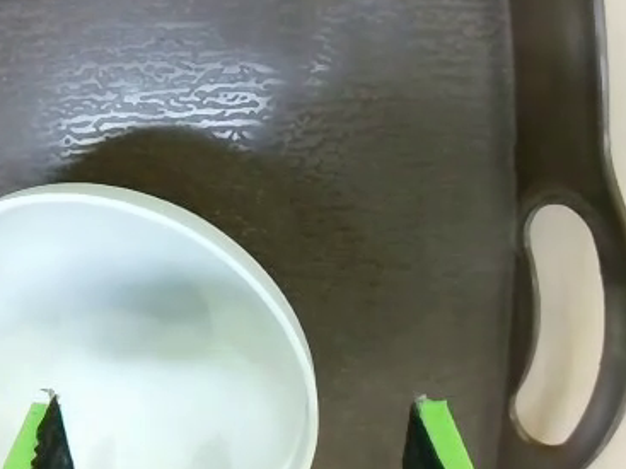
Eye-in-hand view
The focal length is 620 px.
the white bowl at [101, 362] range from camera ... 7.5 inches
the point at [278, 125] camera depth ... 6.9 inches
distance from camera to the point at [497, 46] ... 6.7 inches
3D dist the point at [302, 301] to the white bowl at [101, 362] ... 2.7 inches
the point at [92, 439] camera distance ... 7.5 inches
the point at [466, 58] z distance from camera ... 6.7 inches
